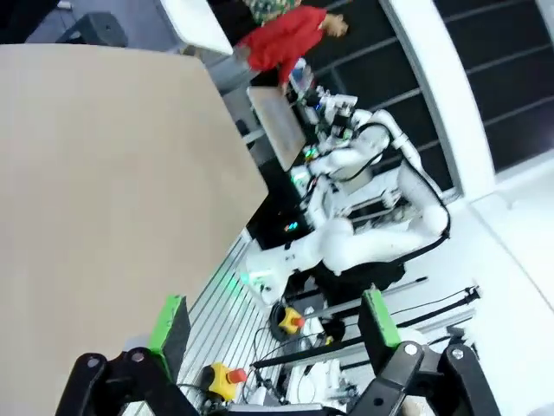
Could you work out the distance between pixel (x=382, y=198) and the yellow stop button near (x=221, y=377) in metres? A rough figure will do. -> ~2.6 meters
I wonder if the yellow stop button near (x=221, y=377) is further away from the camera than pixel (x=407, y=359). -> Yes
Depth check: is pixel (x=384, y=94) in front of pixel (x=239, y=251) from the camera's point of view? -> No
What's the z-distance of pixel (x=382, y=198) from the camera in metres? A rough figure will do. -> ~3.0 meters
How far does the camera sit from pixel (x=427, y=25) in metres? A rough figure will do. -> ~3.5 meters
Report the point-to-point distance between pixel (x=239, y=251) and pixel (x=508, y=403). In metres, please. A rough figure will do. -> ~2.3 meters
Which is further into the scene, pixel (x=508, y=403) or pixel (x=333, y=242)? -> Pixel (x=508, y=403)
